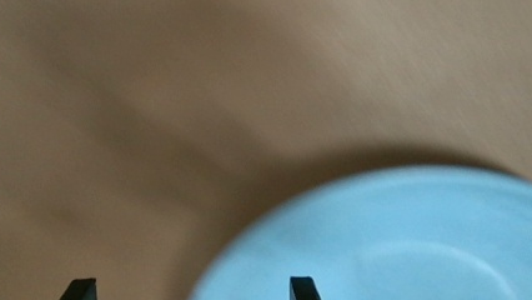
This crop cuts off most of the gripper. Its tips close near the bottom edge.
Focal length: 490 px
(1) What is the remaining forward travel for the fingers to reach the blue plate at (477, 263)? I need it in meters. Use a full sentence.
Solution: The blue plate at (477, 263) lies ahead of the gripper tips, along the gripper axis, by 0.031 metres.
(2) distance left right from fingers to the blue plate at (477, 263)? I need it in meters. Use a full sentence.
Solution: Seen from the wrist camera, the blue plate at (477, 263) is offset from the fingertips by 0.114 metres right.
